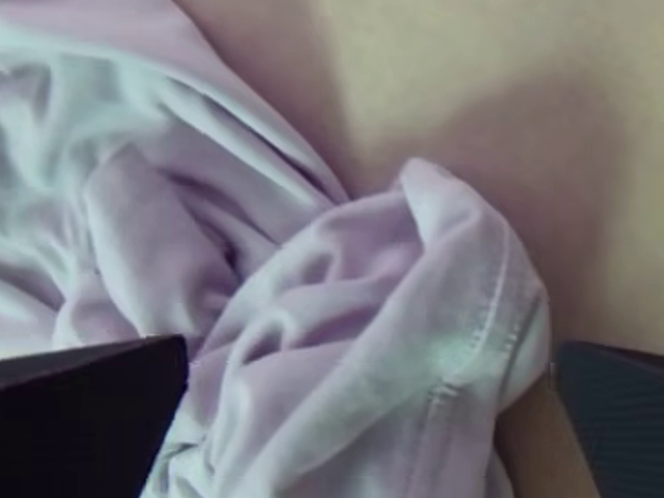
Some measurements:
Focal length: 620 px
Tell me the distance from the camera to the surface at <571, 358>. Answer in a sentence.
From the lens, the surface at <571, 358> is about 10.3 cm away.
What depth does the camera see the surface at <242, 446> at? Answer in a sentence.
Looking through the camera, the surface at <242, 446> is about 13.0 cm away.
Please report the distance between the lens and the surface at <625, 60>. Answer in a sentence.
The z-distance from the camera to the surface at <625, 60> is 12.1 cm.
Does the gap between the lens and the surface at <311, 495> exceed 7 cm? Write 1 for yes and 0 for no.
1
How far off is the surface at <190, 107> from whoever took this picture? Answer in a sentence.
The surface at <190, 107> appears at a camera distance of 17.6 cm.
